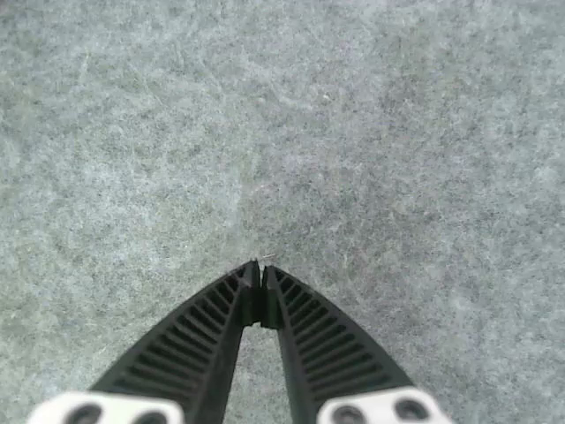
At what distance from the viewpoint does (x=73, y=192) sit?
6.97 inches

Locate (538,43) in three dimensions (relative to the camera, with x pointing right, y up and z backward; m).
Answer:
(0.116, 0.073, -0.179)

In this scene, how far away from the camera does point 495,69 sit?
0.586 feet

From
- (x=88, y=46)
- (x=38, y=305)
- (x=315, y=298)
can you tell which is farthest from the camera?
(x=88, y=46)

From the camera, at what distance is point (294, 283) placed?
120 millimetres

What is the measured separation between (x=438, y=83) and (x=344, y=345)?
134mm

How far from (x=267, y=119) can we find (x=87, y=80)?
0.085m

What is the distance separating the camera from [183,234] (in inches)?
6.74

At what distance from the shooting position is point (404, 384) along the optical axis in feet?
0.264

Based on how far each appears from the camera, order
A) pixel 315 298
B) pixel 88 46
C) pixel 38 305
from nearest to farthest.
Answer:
pixel 315 298 < pixel 38 305 < pixel 88 46

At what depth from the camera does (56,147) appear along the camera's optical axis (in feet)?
0.592

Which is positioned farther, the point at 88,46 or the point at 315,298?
the point at 88,46

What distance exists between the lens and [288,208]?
170 millimetres

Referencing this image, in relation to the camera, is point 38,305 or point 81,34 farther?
point 81,34

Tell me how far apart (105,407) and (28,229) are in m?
0.132

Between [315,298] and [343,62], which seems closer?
[315,298]

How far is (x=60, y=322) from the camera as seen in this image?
0.544ft

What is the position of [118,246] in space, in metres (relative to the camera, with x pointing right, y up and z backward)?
(-0.068, -0.017, -0.172)

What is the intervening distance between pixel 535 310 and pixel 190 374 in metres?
0.141

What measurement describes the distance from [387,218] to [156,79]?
121 mm

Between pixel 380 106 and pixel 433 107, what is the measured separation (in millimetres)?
23

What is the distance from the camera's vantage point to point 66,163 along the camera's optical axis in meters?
0.179

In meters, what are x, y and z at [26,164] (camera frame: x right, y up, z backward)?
(-0.112, 0.019, -0.179)
